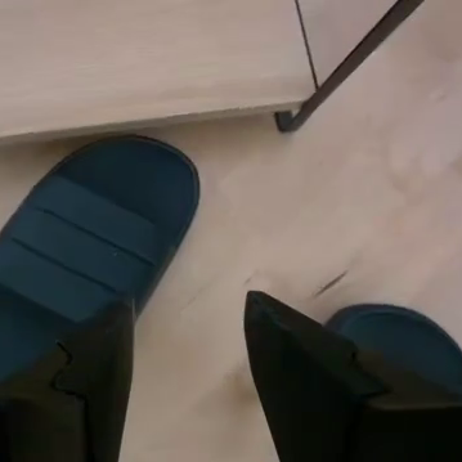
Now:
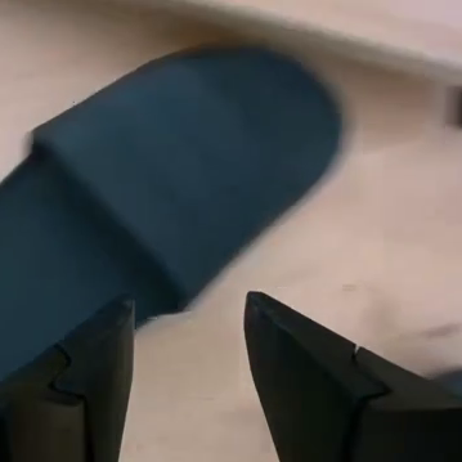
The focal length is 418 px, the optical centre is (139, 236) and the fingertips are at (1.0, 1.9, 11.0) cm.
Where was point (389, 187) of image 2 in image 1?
[249, 196]
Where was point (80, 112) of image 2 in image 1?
[1, 241]
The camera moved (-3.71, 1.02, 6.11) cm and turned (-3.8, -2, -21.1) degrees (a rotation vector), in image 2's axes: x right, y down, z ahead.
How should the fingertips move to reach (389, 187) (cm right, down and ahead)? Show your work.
In image 1: (249, 196)
Lens distortion: small
Corrected for the turn = (249, 196) rotated by (3.8, 2, 21.1) degrees = (277, 214)
Disparity in x = 277 - 389 = -112 px
Pixels from centre = 277 - 139 = 138 px
Depth = (focal length · move right - pixels from centre · move ahead) / disparity = (418 · (-3.71) - 138 · 6.11) / (-112) = (-1550.78 - 843.18) / (-112) = -2393.96 / (-112) = 21.4 cm
Right of the camera = (x - centre x) · depth / focal length = (389 - 139) · 21.4 / 418 = 12.8 cm
Down from the camera = (y - centre y) · depth / focal length = (187 - 236) · 21.4 / 418 = -2.5 cm
From the fingertips = (right, down, depth) - fingertips = (12.8, -2.5, 21.4) - (1.0, 1.9, 11.0) = (11.8, -4.4, 10.4) cm
Between the fingers? no
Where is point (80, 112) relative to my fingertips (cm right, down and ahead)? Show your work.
In image 1: (1, 241)
Lens distortion: small
Corrected for the turn = (1, 241) rotated by (3.8, 2, 21.1) degrees = (28, 167)
Disparity in y = 167 - 112 = 55 px
Pixels from centre = 167 - 236 = -69 px
Depth = (focal length · move down - pixels from centre · move ahead) / disparity = (418 · 1.02 - (-69) · 6.11) / 55 = (426.36 - (-421.59)) / 55 = 847.95 / 55 = 15.4 cm
Right of the camera = (x - centre x) · depth / focal length = (80 - 139) · 15.4 / 418 = -2.2 cm
Down from the camera = (y - centre y) · depth / focal length = (112 - 236) · 15.4 / 418 = -4.6 cm
From the fingertips = (right, down, depth) - fingertips = (-2.2, -4.6, 15.4) - (1.0, 1.9, 11.0) = (-3.2, -6.5, 4.4) cm
Between the fingers? no
